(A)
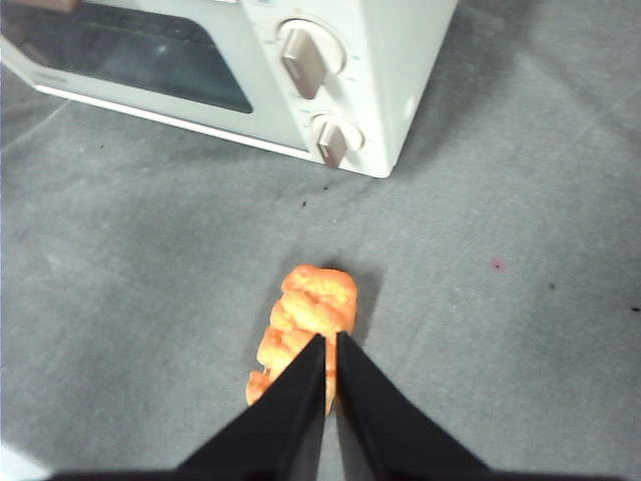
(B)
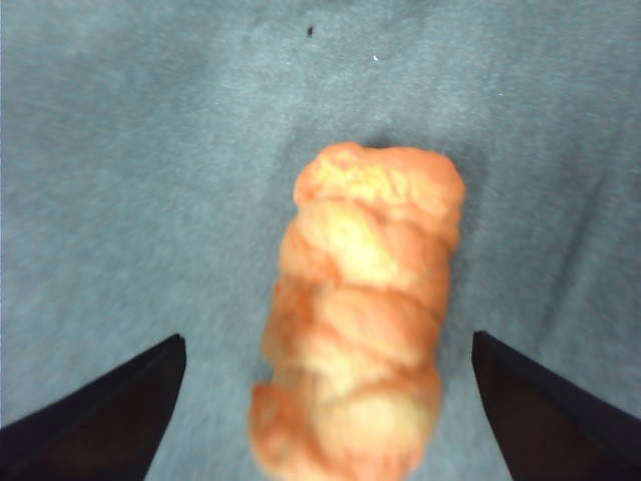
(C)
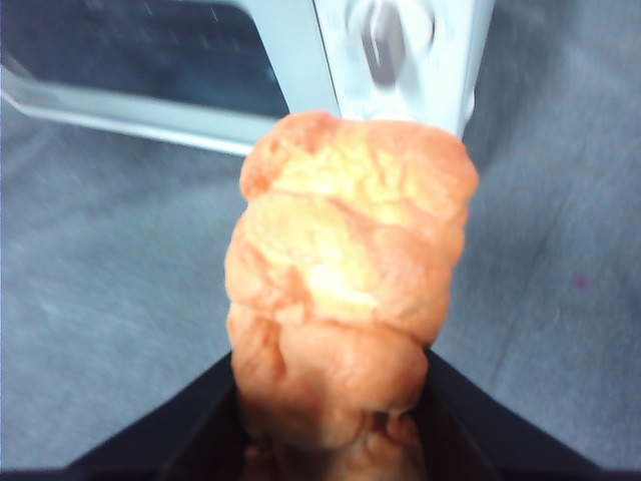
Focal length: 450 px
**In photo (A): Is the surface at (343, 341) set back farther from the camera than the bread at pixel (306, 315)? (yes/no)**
no

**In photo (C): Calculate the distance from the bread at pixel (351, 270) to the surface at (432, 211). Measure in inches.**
0.8 inches

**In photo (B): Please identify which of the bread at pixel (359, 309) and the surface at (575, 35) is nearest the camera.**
the bread at pixel (359, 309)

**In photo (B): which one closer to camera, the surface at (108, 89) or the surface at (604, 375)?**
the surface at (604, 375)

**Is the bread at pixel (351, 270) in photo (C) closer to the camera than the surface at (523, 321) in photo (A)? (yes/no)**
yes

